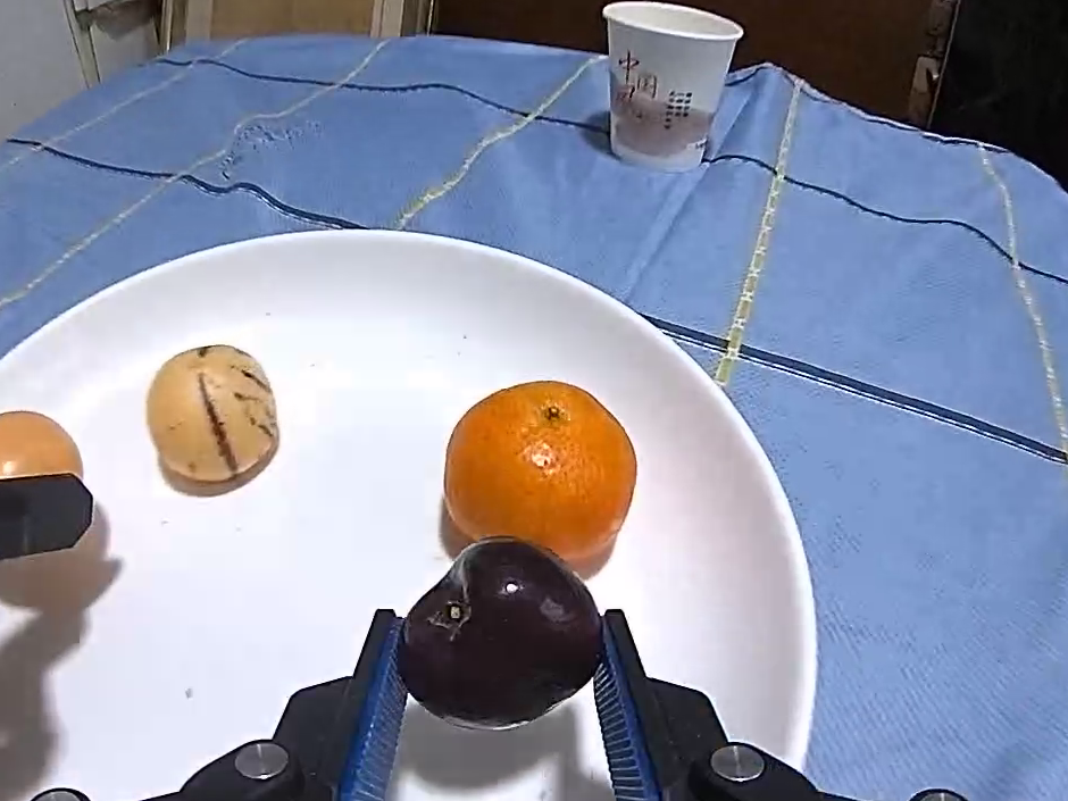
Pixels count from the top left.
Verify: width of the dark fruit near (500, 641) > 2 centimetres?
A) Yes
B) No
A) Yes
dist the dark fruit near (500, 641) to the orange near (539, 456)?
A) 6.2 centimetres
B) 9.8 centimetres
A) 6.2 centimetres
closest to cam between the dark fruit near (500, 641) and the orange near (539, 456)?
A) the orange
B) the dark fruit
B) the dark fruit
